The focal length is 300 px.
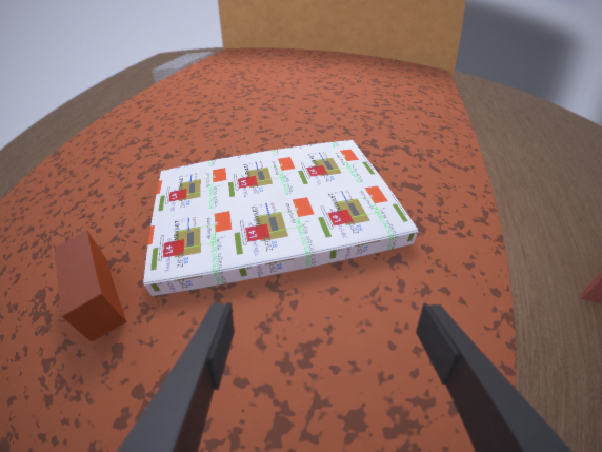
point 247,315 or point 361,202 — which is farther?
point 361,202

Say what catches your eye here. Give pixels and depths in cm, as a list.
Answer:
- block (86,288): 14.6 cm
- book (269,216): 21.8 cm

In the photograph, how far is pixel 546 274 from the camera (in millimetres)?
1126

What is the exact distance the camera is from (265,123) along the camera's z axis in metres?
0.359

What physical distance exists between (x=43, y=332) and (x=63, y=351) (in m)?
0.031

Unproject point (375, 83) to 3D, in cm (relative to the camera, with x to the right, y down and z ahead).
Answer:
(13.2, -25.1, 47.8)

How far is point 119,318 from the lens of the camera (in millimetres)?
163

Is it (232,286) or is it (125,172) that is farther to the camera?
(125,172)

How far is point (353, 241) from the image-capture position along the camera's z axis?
20.0 centimetres

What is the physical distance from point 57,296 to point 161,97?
1.341 ft

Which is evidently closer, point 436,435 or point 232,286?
point 436,435

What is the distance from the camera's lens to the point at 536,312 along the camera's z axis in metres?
0.992

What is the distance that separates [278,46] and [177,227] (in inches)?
26.80

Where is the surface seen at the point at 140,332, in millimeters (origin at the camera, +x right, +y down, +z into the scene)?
(-103, 68, 165)

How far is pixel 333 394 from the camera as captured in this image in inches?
5.61

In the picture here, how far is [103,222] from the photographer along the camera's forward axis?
23.7 cm

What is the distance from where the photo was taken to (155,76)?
7.204 ft

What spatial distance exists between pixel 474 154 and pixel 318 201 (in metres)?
0.226
